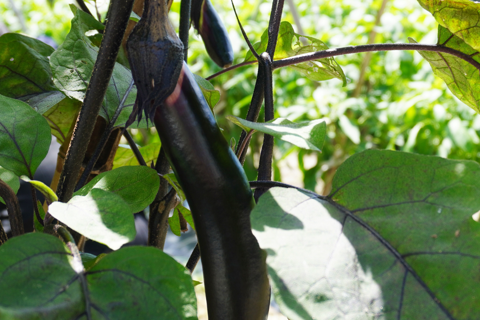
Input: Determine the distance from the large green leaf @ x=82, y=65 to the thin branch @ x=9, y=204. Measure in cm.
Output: Roughly 14.7 centimeters.
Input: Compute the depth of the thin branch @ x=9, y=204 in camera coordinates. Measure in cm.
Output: Roughly 49.8 centimeters.
